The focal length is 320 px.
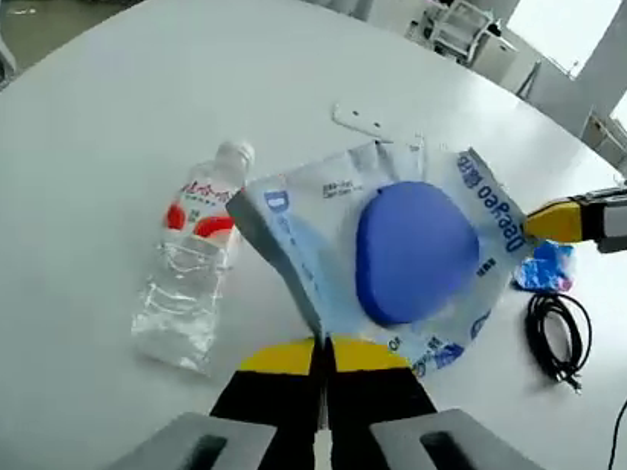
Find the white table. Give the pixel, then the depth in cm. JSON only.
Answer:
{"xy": [101, 122], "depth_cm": 26.9}

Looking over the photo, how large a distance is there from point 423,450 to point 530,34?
14.261ft

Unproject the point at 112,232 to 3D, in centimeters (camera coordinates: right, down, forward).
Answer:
(-15.5, 0.3, 21.4)

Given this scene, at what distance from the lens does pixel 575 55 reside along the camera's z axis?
199.0 centimetres

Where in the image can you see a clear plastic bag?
[437,232]

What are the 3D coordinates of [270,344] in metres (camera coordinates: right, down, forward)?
(-0.029, 0.074, 0.209)

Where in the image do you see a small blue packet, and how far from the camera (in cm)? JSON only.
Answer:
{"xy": [543, 272], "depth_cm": 33.2}

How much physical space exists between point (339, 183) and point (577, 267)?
0.479 m

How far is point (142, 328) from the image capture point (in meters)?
0.176

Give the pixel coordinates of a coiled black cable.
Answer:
(559, 336)

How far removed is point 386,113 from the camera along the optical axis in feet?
1.468

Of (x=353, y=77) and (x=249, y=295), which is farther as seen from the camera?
(x=353, y=77)

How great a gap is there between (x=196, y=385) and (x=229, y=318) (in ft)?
0.175

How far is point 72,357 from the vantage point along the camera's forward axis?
154 mm

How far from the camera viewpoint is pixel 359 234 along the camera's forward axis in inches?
5.72

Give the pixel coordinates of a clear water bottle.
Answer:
[189,275]

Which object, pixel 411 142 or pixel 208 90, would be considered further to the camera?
pixel 411 142

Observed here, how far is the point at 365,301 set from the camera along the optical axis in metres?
0.137

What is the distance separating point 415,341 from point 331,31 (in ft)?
2.278

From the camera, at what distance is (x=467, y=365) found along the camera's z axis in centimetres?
23.9

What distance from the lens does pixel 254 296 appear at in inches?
8.87

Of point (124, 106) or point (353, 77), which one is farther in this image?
point (353, 77)
